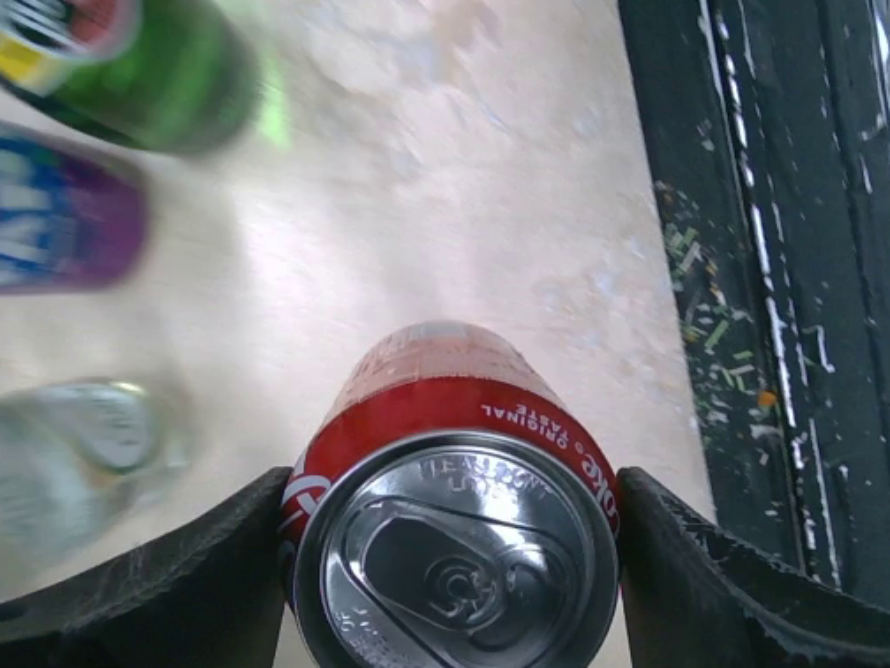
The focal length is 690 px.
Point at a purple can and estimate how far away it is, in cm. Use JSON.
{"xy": [13, 221], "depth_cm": 22.7}
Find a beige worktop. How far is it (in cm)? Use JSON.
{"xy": [472, 151], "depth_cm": 30.1}
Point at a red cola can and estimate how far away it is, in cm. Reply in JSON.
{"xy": [454, 584], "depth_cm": 11.5}
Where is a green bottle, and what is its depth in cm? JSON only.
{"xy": [101, 27], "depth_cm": 19.8}
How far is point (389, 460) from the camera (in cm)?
11.2
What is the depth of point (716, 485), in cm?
31.9
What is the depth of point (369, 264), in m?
0.31
